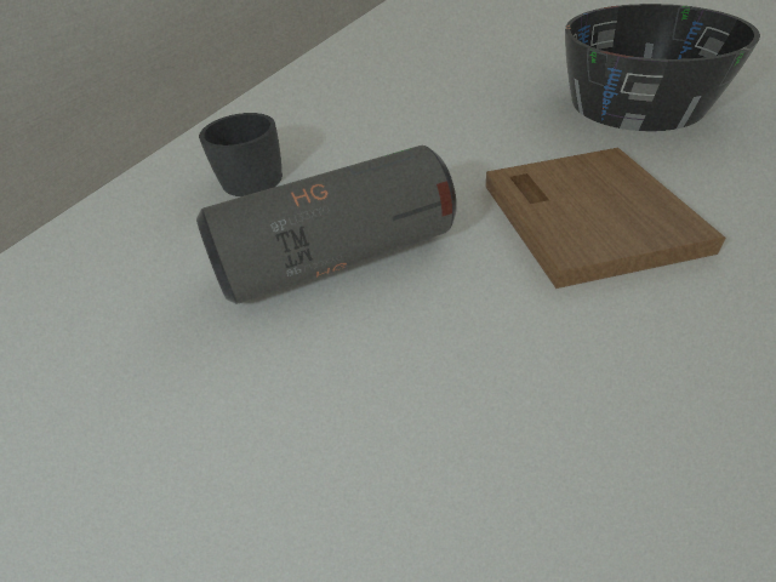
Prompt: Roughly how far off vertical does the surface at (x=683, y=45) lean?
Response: ~15°

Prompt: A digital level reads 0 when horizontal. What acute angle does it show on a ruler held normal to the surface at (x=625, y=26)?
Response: ~13°

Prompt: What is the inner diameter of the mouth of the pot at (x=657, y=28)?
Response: ~0.126 m

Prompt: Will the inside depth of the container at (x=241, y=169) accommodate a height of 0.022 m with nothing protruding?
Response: Yes

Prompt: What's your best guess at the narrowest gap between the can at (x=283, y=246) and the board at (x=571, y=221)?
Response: ~0.040 m

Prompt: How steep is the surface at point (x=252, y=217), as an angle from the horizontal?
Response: ~24°

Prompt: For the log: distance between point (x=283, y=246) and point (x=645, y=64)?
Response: ~0.277 m

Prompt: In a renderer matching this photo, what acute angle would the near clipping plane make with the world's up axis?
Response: ~44°

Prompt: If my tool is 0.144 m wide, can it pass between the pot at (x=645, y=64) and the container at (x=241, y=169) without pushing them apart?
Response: Yes

